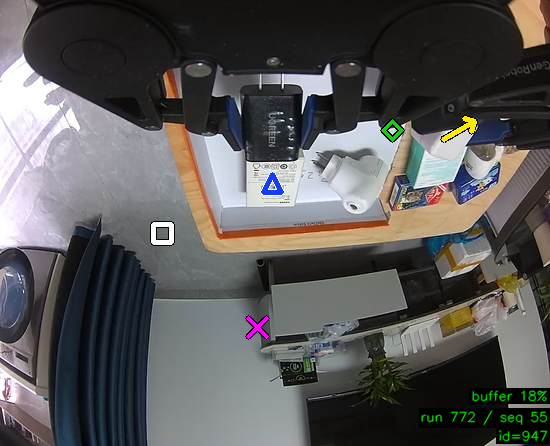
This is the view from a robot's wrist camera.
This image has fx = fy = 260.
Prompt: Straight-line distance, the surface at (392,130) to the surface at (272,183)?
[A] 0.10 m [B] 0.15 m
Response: B

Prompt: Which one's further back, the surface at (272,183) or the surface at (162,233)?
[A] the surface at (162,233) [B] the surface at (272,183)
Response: A

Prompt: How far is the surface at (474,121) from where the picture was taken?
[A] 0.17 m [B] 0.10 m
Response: B

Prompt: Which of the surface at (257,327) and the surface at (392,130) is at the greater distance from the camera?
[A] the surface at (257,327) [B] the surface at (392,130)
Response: A

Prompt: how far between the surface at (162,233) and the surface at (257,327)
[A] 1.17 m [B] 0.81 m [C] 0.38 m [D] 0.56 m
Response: B

